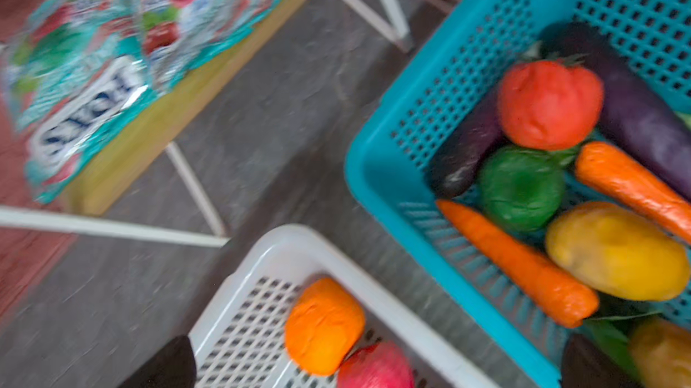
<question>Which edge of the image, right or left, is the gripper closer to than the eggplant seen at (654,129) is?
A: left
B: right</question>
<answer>A</answer>
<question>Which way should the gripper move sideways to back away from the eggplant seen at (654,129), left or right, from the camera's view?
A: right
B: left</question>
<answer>B</answer>
